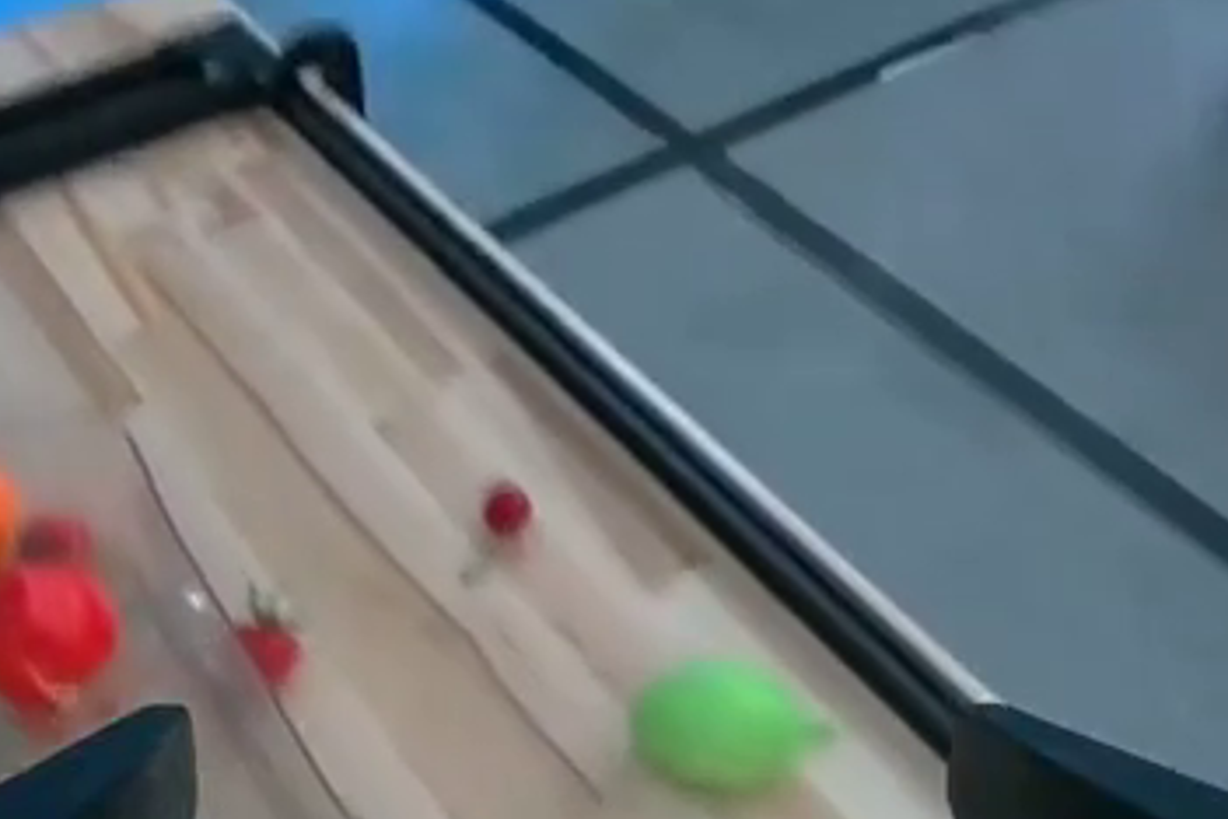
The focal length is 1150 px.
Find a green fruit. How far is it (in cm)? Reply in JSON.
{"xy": [725, 733], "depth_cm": 44.3}
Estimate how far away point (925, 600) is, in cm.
157.6
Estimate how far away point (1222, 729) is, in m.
1.466
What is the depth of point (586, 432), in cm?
58.8
